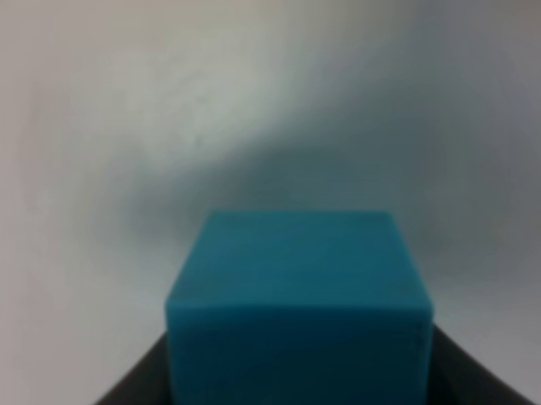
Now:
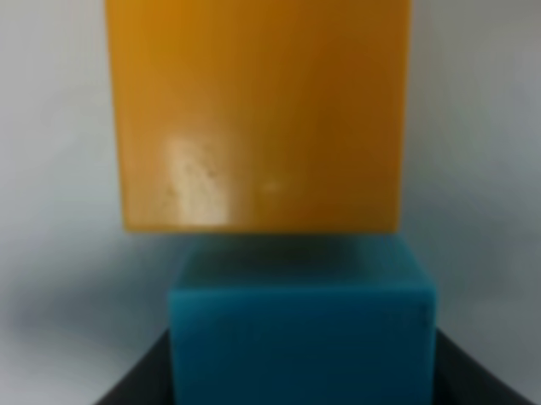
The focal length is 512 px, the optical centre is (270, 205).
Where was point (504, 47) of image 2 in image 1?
out of view
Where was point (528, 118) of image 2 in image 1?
out of view
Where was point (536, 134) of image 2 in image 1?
out of view
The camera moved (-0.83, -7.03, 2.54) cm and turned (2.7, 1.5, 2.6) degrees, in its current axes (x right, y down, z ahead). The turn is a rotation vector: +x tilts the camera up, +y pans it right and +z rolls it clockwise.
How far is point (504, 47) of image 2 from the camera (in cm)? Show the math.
Same point in image 1: out of view, so can't triangulate
Depth by eye ≈ 10.8 cm
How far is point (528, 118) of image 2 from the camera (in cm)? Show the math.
Same point in image 1: out of view, so can't triangulate
Depth by eye ≈ 11.1 cm
